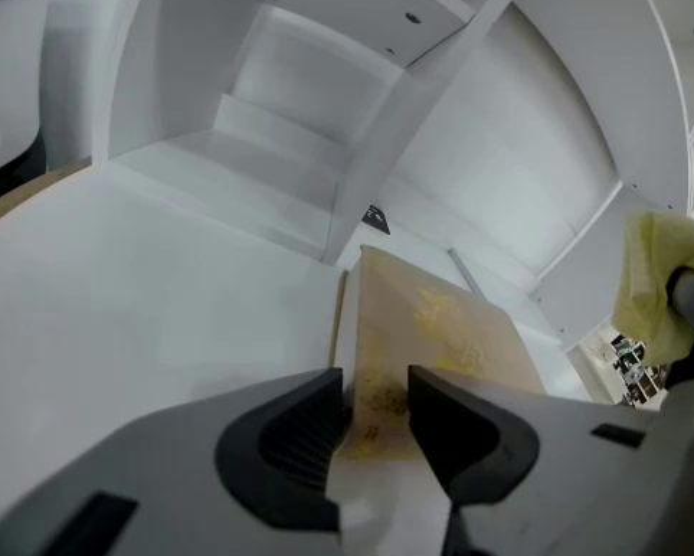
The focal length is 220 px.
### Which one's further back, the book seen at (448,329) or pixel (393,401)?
The book seen at (448,329).

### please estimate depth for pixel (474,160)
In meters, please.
0.370 m.

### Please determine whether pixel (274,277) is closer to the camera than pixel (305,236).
Yes.

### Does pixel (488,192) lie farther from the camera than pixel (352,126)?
Yes.

